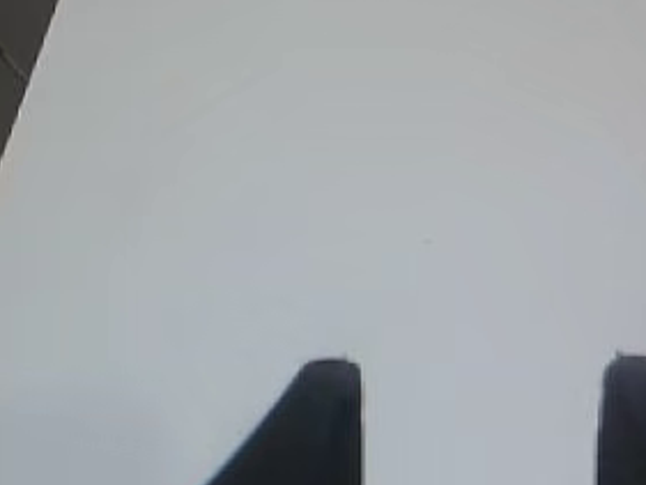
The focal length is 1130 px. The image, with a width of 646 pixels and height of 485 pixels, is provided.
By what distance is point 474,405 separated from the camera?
1.252ft

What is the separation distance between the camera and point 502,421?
0.38 m

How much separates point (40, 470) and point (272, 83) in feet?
0.57

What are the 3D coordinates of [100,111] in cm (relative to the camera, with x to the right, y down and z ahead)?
(-9.6, -5.7, 50.4)

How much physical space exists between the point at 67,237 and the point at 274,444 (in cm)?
38.5

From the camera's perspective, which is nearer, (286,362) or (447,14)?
(286,362)

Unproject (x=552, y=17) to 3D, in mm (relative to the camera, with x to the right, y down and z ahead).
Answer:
(94, -92, 453)

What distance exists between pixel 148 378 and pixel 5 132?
86.9 centimetres

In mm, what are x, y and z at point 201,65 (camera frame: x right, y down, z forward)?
(-53, -77, 499)

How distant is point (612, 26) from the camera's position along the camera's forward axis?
0.44 metres

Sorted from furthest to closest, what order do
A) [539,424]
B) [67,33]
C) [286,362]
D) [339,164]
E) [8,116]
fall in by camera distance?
[8,116] > [67,33] > [339,164] > [286,362] > [539,424]

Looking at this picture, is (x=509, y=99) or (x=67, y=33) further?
(x=67, y=33)

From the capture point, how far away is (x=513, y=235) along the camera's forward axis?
16.07 inches

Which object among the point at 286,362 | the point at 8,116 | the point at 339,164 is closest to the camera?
the point at 286,362

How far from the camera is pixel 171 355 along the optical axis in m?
0.43

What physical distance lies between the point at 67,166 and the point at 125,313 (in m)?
0.08

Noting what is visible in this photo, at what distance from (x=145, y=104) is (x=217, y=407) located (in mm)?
150

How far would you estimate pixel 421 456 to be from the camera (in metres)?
0.38

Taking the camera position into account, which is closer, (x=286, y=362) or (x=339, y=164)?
(x=286, y=362)

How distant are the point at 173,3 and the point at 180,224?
0.12 metres

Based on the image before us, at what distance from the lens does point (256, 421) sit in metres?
0.41

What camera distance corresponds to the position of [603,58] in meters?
0.43

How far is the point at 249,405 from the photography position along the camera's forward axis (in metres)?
0.41
